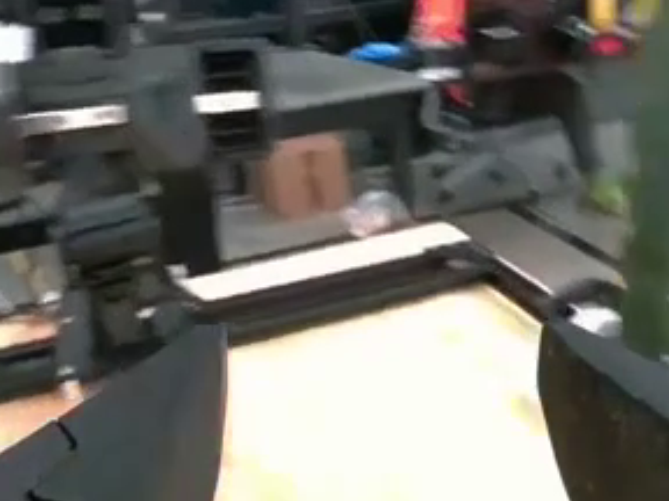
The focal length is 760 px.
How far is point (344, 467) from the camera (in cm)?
54.1
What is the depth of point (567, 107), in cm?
287.2
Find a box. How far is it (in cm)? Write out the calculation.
Pixel: (298, 179)
Edges: (255, 183), (347, 172)
Size in pixels = sqrt((347 - 255)^2 + (183 - 172)^2) = 93 px
Actual size ≈ 42.9 cm
Depth = focal length * actual size / size in pixels = 760 * 42.9 / 93 = 350.6 cm
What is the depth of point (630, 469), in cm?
8.0
